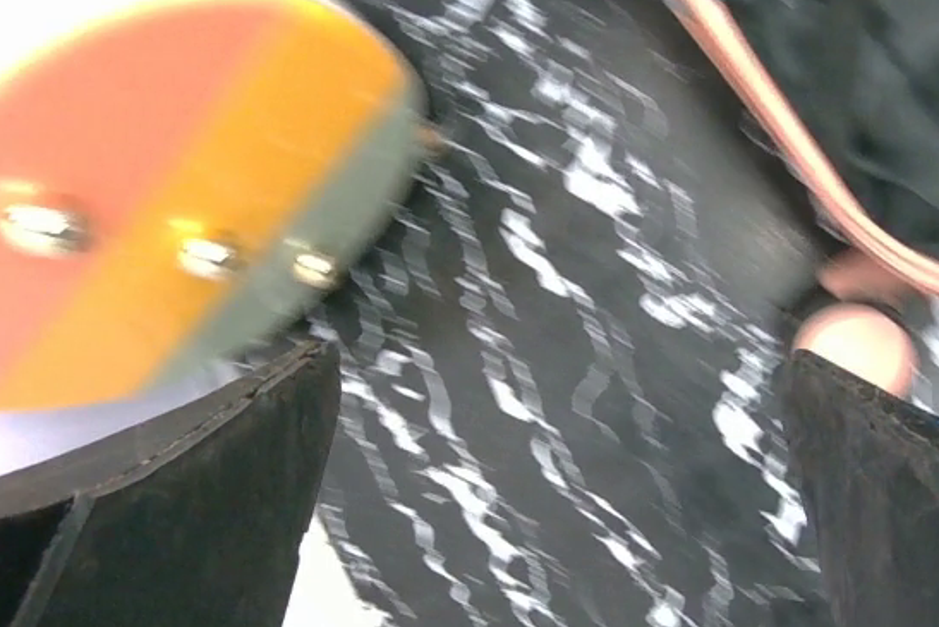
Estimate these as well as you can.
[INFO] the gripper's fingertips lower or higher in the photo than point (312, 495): higher
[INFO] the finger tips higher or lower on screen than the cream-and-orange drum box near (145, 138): lower
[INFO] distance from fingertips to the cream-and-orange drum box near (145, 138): 20.0 cm
